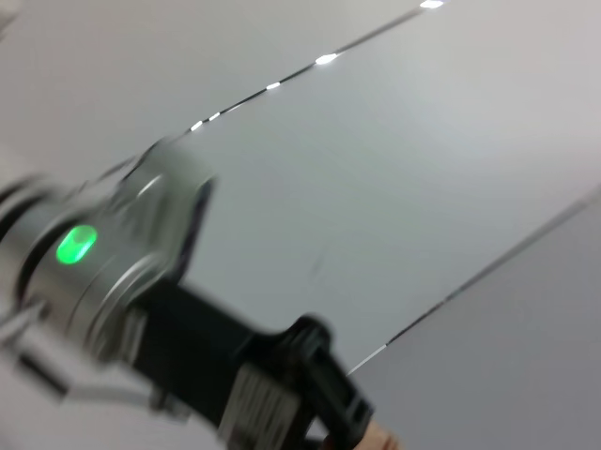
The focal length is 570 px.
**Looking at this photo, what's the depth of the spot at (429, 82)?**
781 mm.

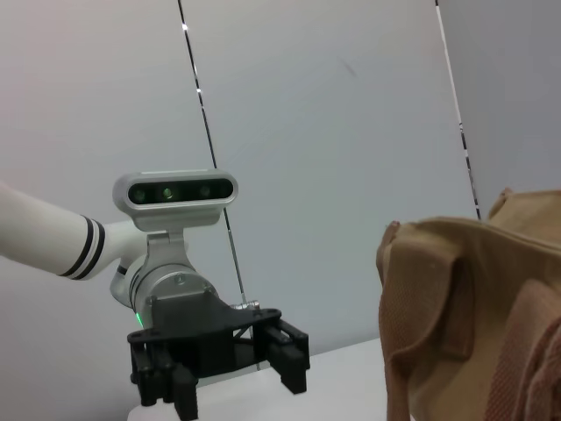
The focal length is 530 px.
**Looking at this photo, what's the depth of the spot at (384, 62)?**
851 mm.

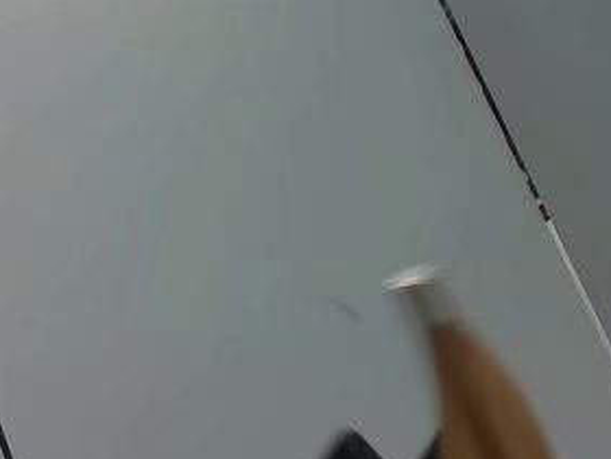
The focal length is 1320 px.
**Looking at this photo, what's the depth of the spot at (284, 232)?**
920 mm.

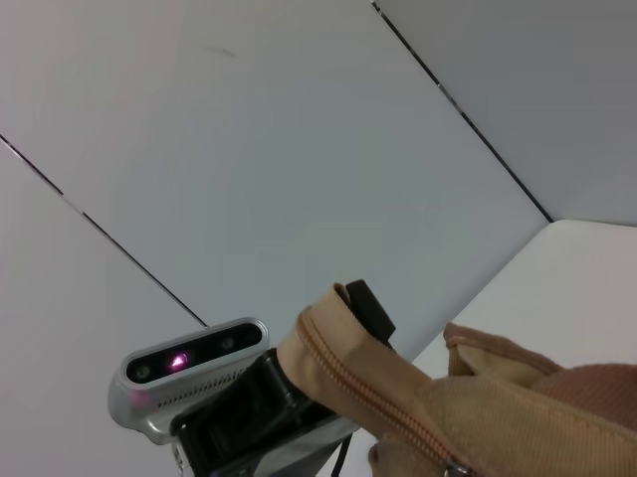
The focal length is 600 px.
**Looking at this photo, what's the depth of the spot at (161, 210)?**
687 mm.

